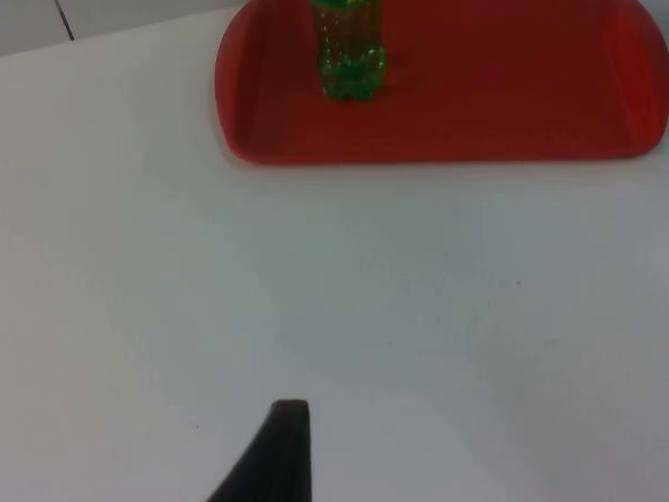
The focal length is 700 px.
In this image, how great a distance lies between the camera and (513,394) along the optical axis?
43.0cm

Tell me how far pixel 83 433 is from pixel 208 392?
0.079 meters

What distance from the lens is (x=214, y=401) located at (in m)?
0.441

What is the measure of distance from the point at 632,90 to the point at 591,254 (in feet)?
0.575

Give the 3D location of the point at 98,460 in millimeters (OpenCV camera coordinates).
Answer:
(-142, 126, 422)

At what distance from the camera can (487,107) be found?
1.960 ft

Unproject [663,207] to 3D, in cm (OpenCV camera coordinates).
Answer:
(24.1, -3.2, 51.7)

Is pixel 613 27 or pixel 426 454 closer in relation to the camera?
pixel 426 454

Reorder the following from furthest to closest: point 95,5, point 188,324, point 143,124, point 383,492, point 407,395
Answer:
point 95,5
point 143,124
point 188,324
point 407,395
point 383,492

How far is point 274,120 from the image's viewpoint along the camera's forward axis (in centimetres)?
60.8

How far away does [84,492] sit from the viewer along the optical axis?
16.13 inches

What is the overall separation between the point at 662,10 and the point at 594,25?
3.10 inches

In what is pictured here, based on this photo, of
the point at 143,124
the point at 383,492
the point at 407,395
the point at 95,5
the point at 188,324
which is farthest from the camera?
the point at 95,5

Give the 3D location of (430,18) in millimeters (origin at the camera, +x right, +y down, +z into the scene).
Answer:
(94, -226, 687)

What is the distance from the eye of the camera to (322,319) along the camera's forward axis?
1.558 ft

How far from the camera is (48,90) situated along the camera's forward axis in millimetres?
665

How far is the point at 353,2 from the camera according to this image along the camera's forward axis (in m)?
0.540

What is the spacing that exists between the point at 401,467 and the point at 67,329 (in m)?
0.248

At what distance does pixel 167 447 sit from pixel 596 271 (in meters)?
0.306

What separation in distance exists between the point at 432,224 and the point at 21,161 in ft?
1.170

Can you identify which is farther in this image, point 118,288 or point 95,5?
point 95,5

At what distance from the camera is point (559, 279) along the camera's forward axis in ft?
1.582

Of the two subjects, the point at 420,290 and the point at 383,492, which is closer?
the point at 383,492
